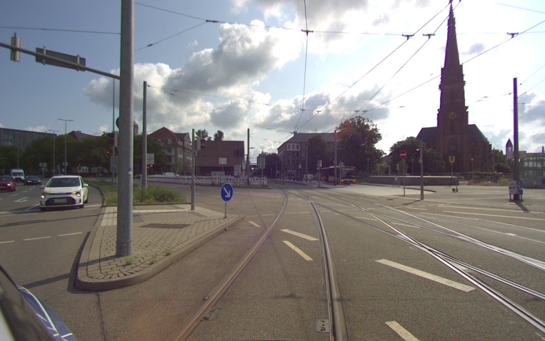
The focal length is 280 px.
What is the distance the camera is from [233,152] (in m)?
51.9

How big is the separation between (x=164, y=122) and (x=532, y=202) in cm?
2289

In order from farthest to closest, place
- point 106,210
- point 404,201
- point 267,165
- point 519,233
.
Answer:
point 267,165, point 404,201, point 106,210, point 519,233

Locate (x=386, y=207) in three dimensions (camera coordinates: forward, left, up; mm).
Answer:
(13548, -5645, -1785)

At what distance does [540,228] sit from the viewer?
27.3 ft

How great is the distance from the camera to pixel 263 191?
2711cm

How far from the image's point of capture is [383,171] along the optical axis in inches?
2411

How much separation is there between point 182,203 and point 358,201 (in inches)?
405

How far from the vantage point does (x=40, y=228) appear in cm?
768

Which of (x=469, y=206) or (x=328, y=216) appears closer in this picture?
(x=328, y=216)

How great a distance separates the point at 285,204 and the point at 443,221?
7.34m

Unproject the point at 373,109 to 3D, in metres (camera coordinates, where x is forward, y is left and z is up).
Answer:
(17.69, -6.57, 3.63)

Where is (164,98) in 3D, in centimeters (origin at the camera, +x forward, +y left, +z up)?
(411, 150, 100)

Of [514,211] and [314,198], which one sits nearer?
[514,211]

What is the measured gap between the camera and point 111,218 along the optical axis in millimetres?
9211

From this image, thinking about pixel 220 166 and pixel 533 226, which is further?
pixel 220 166

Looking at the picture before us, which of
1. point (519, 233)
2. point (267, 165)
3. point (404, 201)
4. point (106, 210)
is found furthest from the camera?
point (267, 165)

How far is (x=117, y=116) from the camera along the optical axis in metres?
30.2

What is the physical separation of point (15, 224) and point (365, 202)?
15.6 m

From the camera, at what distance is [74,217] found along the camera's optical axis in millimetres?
9629

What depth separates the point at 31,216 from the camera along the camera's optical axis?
10.0m

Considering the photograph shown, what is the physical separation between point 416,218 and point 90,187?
13.8m

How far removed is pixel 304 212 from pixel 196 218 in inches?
173
